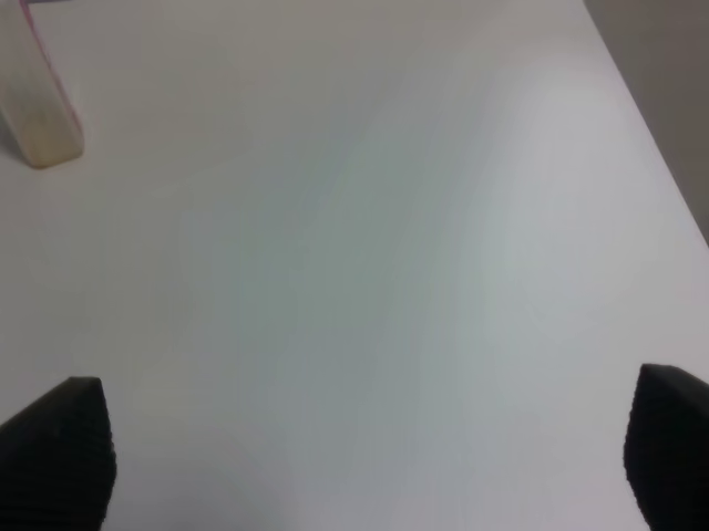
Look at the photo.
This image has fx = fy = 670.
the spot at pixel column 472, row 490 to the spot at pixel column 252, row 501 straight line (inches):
4.2
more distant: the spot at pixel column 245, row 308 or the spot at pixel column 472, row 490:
spot at pixel column 245, row 308
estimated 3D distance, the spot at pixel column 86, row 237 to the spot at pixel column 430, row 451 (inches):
9.9
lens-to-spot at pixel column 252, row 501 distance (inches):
12.6
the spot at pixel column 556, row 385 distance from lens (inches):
14.1
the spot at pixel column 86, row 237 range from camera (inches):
16.7
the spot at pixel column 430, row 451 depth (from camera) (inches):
13.2
